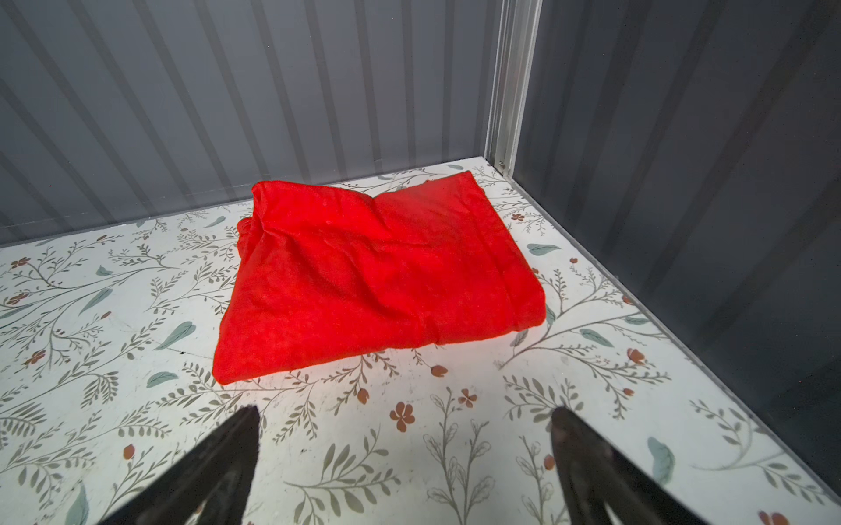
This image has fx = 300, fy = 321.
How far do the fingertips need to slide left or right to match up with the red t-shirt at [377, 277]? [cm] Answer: left 2.0
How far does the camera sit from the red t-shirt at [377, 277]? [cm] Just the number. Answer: 23.8
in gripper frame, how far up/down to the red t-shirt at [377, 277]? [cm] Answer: down 3.4
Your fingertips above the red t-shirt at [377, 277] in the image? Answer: no
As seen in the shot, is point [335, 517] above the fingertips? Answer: no
